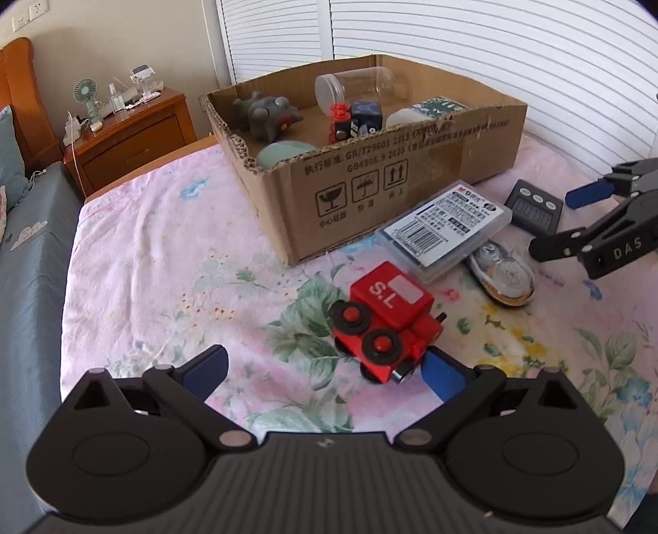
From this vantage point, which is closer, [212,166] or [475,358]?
[475,358]

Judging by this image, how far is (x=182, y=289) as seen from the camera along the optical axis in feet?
0.659

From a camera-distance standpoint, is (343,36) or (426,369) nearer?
(426,369)

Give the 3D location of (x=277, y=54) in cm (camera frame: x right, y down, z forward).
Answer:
(-16.5, -76.7, 84.9)

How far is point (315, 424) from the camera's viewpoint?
0.139 metres

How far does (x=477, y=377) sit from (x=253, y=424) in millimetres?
110

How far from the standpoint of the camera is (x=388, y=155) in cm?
17.4

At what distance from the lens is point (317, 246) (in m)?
0.199

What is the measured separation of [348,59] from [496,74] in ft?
0.922

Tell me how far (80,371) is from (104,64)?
1.351 m

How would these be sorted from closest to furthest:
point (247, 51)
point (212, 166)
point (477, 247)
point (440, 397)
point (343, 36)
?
point (440, 397) < point (477, 247) < point (212, 166) < point (343, 36) < point (247, 51)

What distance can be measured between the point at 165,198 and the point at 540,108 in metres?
0.573

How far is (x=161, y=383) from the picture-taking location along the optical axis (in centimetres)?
7.9

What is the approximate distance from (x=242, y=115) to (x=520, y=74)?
17.88 inches

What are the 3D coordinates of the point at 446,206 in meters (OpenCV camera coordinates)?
(0.086, -0.050, 0.203)

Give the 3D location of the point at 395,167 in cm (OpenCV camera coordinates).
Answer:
(4.4, -6.9, 18.4)

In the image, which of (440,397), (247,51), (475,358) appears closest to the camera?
(440,397)

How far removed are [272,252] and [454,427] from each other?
175 millimetres

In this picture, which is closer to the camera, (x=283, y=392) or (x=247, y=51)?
(x=283, y=392)

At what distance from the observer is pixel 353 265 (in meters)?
0.201

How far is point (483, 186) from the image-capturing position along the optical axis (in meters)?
0.243

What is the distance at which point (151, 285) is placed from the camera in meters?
0.206

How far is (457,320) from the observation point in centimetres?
16.8
